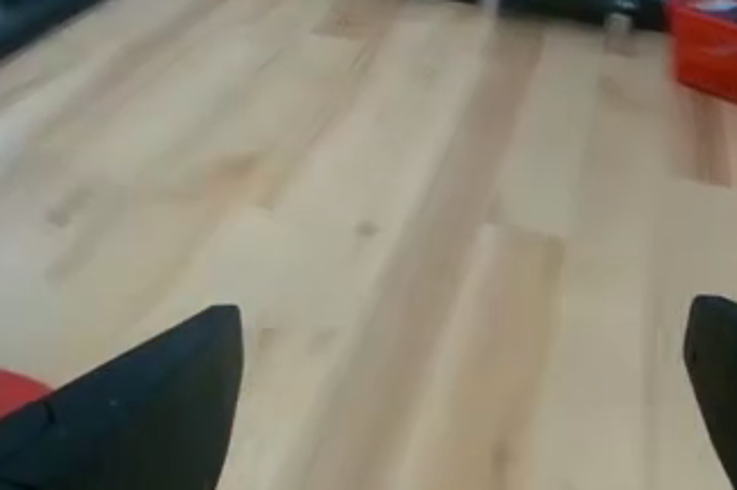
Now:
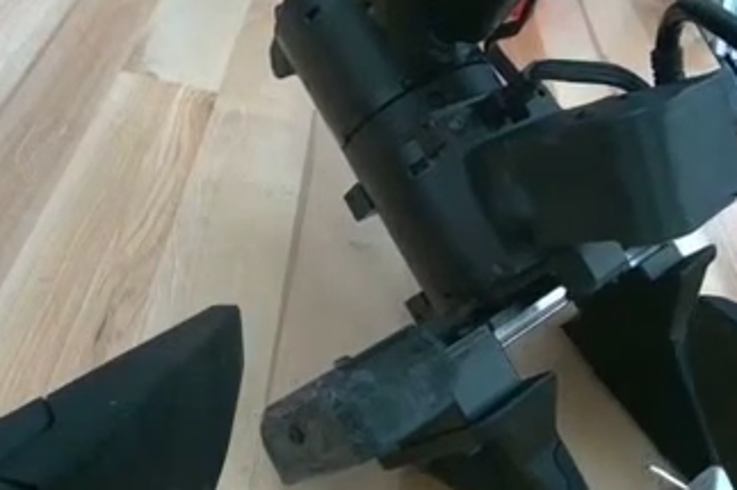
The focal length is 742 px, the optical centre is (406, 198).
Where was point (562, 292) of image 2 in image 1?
out of view
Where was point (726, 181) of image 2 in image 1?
moved
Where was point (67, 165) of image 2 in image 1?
[455, 306]
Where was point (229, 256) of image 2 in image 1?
[595, 391]
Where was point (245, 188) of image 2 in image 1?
[600, 327]
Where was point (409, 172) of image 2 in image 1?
out of view
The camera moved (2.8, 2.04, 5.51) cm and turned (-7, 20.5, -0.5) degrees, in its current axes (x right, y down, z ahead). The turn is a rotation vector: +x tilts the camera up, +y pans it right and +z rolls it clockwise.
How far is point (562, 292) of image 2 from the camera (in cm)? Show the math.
Match in image 1: out of view, so can't triangulate
Estimated depth ≈ 21.8 cm
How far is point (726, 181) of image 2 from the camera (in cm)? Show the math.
Match in image 1: it moved, so can't triangulate
Estimated depth ≈ 18.0 cm
